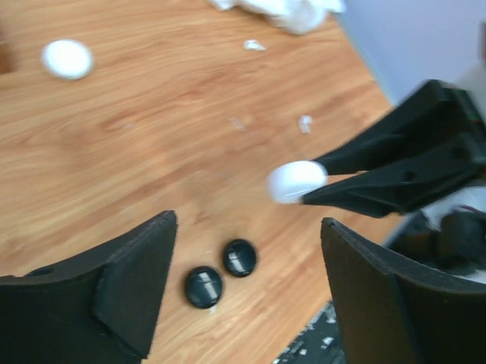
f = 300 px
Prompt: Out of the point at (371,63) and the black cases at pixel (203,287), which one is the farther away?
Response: point at (371,63)

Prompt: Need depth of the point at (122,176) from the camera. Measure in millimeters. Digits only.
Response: 356

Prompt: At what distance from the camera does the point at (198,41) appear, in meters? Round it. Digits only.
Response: 0.47

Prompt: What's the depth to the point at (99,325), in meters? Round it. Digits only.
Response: 0.08

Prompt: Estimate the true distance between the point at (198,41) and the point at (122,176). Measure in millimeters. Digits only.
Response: 254

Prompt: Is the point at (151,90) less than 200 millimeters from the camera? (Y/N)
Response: N

